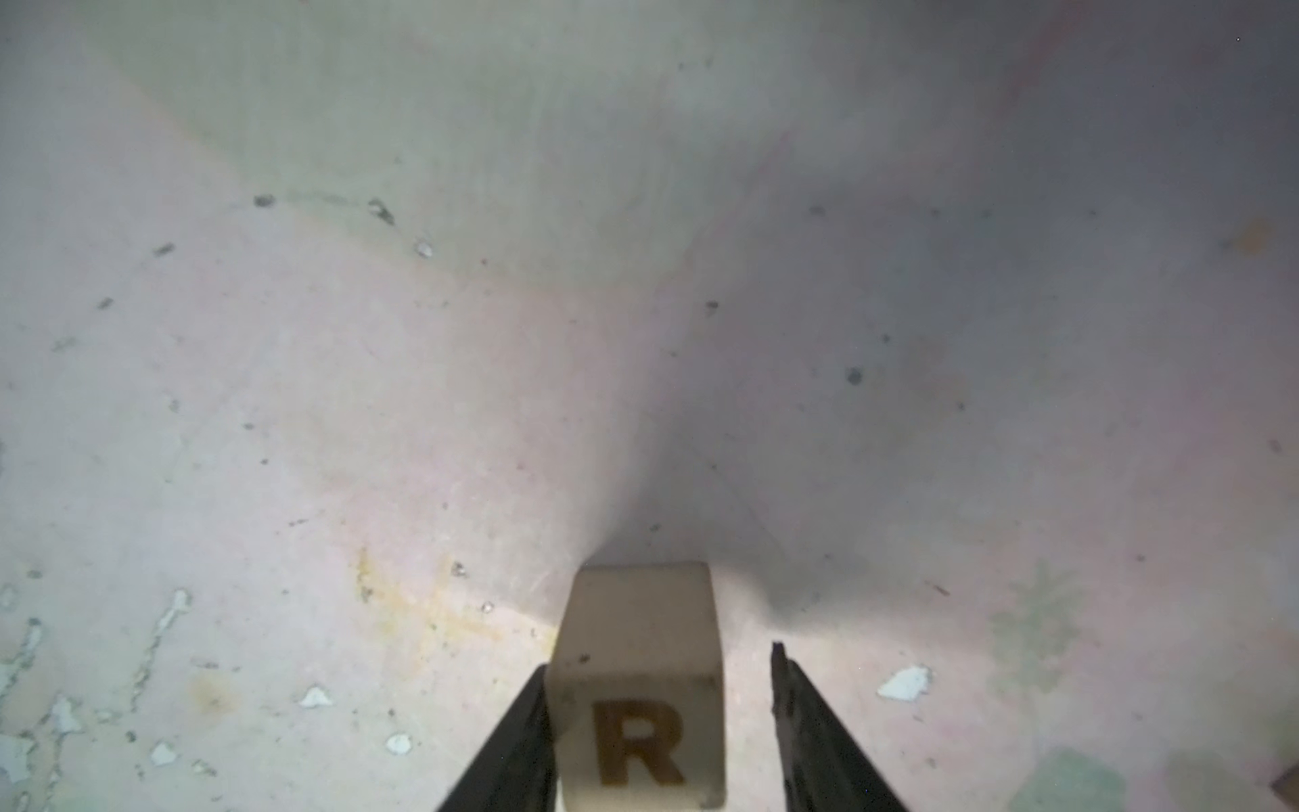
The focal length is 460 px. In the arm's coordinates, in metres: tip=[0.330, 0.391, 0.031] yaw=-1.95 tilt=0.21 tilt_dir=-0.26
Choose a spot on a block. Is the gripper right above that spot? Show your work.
Block: at (633, 672)
Spot straight below the gripper: (675, 678)
Gap right in the image ≈ -0.008 m
Gap up in the image ≈ 0.016 m
Image right, in the arm's axes = (cos(yaw), sin(yaw)) = (cos(-1.95), sin(-1.95)) = (-0.370, -0.929)
Image up, in the arm's axes = (-sin(yaw), cos(yaw)) = (0.929, -0.370)
Move = gap right × image right + gap up × image up = -0.008 × (-0.370, -0.929) + 0.016 × (0.929, -0.370) = (0.018, 0.002) m
New position = tip + move = (0.330, 0.391) + (0.018, 0.002) = (0.348, 0.393) m
Distance to move = √(0.018² + 0.002²) = 0.018 m
Lined up (within 0.02 m)? 0.018 < 0.02, so yes
